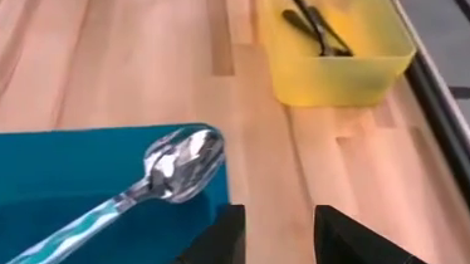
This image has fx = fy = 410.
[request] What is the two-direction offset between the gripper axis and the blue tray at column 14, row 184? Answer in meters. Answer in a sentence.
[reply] The sideways and vertical offset from the gripper's axis to the blue tray at column 14, row 184 is 0.186 m left and 0.069 m down.
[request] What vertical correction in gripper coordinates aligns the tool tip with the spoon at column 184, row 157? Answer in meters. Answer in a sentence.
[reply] The up/down move of the end effector in its own frame that lines it up with the spoon at column 184, row 157 is 0.039 m down.
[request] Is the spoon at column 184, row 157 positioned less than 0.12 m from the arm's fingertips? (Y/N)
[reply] N
